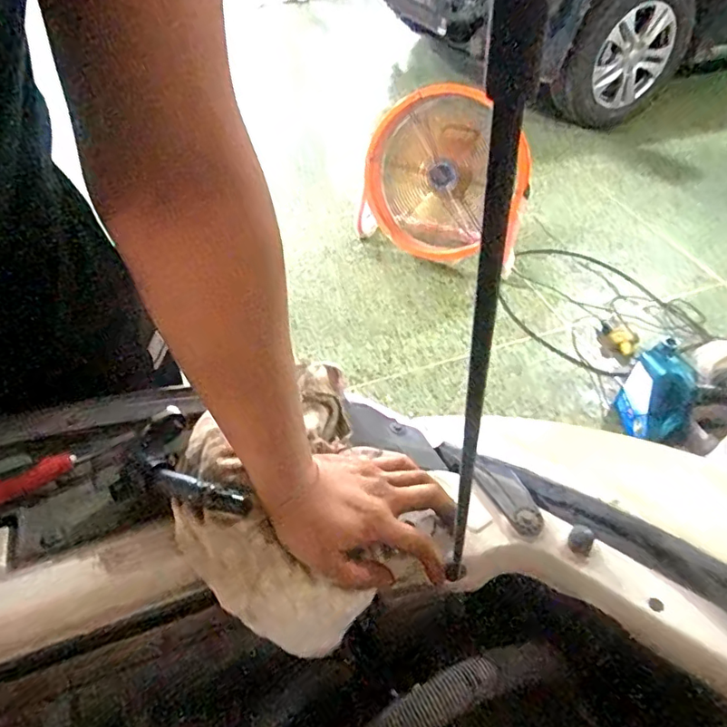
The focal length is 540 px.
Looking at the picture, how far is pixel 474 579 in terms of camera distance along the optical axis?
1.569 ft

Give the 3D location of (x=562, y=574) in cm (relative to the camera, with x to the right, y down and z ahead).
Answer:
(16.9, 17.9, 45.8)

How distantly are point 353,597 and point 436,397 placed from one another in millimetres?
1081

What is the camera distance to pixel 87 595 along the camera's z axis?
45.2 centimetres

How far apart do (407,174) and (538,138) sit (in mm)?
749

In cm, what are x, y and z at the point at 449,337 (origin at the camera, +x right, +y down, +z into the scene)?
(25.9, -7.8, 162.6)

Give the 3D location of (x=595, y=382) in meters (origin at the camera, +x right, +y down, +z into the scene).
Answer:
(0.658, 0.053, 1.527)

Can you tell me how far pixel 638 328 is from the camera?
1.679 m

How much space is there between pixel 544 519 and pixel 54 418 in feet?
1.635

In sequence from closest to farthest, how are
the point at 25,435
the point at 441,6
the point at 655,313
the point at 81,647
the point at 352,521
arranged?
the point at 352,521
the point at 81,647
the point at 25,435
the point at 655,313
the point at 441,6

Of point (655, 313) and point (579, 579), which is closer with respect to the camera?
point (579, 579)

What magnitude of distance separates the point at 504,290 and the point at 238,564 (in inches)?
59.73

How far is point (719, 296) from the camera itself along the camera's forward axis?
5.828 feet

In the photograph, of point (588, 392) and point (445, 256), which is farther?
point (445, 256)

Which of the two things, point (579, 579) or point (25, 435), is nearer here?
point (579, 579)

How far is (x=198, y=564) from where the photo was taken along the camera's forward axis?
0.452 m

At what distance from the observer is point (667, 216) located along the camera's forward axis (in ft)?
6.634

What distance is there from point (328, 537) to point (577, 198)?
2018 mm

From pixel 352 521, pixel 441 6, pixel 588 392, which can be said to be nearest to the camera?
pixel 352 521

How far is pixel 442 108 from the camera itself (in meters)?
1.666

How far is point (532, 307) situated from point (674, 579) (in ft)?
4.498

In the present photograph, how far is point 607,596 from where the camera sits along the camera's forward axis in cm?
43.9

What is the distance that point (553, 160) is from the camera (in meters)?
2.139
